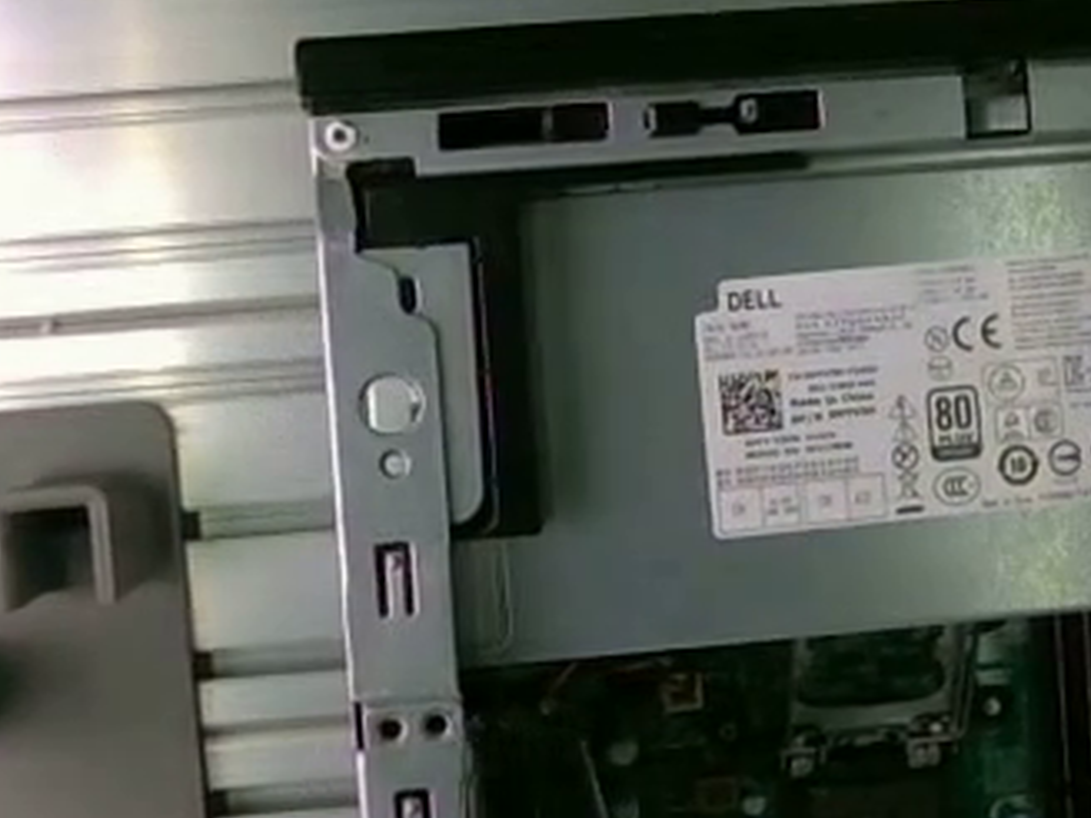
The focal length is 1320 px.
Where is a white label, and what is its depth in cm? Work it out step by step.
Location: (883, 394)
Edge pixels: (917, 267), (939, 515)
Apparent span = √((939 − 917)² + (515 − 267)²) = 249 px
Physical span ≈ 4.2 cm
Distance = focal length × physical span ÷ apparent span = 1320 × 4.2 ÷ 249 = 22.3 cm
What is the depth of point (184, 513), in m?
0.371
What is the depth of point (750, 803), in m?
0.357
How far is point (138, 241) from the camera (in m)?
0.370
